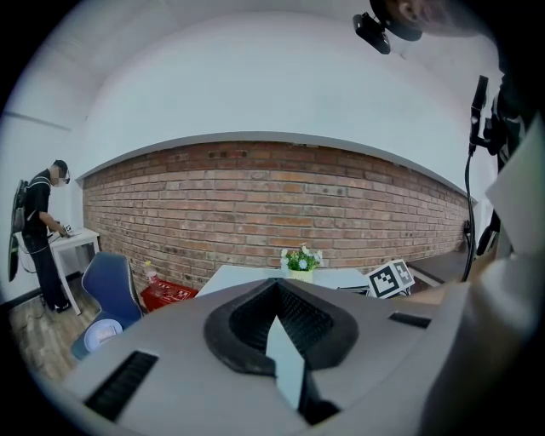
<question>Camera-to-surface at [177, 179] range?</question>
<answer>Roughly 25.8 inches</answer>
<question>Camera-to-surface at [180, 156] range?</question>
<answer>Roughly 25.3 inches</answer>
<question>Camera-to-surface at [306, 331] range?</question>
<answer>Roughly 2.6 inches</answer>
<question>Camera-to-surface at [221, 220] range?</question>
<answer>Roughly 26.4 inches</answer>
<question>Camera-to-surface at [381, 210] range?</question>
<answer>Roughly 25.5 inches</answer>
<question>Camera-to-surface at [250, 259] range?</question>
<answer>Roughly 27.0 inches</answer>
